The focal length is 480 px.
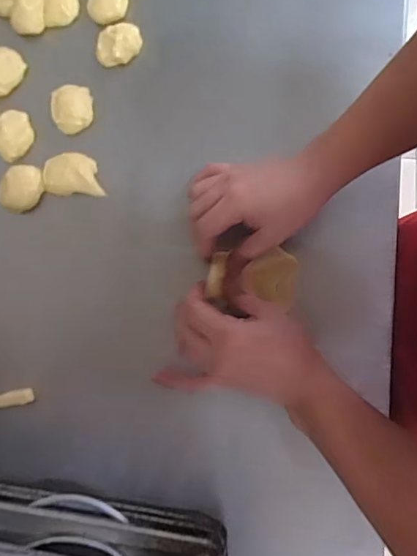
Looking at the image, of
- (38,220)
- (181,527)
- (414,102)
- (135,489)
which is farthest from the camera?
(38,220)

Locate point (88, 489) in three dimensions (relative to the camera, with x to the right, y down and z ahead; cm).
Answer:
(-11.6, 20.4, 50.2)

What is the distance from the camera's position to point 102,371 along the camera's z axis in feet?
1.720

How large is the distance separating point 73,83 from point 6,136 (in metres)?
0.101

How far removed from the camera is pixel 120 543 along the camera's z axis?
41.4 centimetres

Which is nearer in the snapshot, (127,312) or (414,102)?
(414,102)

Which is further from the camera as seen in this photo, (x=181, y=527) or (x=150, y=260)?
(x=150, y=260)

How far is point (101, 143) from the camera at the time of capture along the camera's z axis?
55.4 cm

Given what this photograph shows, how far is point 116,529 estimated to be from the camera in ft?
1.355

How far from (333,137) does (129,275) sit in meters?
0.269

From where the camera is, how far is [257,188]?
428 millimetres

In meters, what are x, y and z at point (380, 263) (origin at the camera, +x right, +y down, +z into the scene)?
(0.185, -0.017, 0.498)

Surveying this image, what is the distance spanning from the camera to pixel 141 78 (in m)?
0.560

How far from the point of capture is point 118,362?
0.525 metres

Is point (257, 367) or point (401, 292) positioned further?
point (401, 292)

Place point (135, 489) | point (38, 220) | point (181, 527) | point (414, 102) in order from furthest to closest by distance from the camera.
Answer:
point (38, 220)
point (135, 489)
point (181, 527)
point (414, 102)

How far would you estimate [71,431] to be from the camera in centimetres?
51.3

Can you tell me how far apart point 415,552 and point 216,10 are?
1.883ft

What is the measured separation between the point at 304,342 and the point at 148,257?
208mm

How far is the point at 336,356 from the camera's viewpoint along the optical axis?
48.6cm

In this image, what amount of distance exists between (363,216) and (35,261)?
369 millimetres

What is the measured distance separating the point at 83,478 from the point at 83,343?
131 millimetres

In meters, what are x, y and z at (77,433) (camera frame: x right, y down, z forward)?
(-0.130, 0.154, 0.514)
